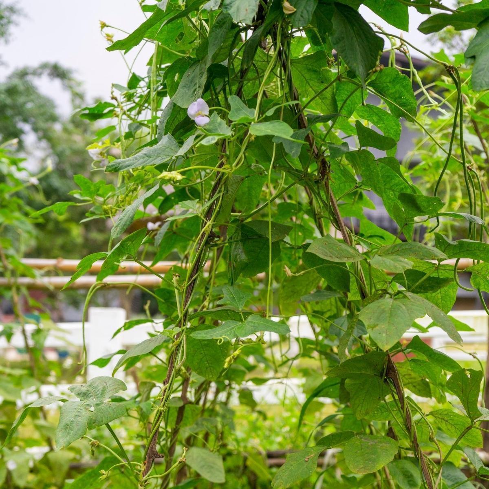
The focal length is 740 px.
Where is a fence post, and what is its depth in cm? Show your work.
Position in the image: (103, 338)
Opposite edges: (97, 376), (107, 307)
Size in the image = sqrt((107 - 97)^2 + (376 - 307)^2) = 70 px
True size ≈ 39.7 cm
Depth = focal length * true size / size in the image = 740 * 39.7 / 70 = 419.7 cm
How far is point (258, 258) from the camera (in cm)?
201.4
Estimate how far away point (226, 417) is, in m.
2.564
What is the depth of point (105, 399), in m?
1.845
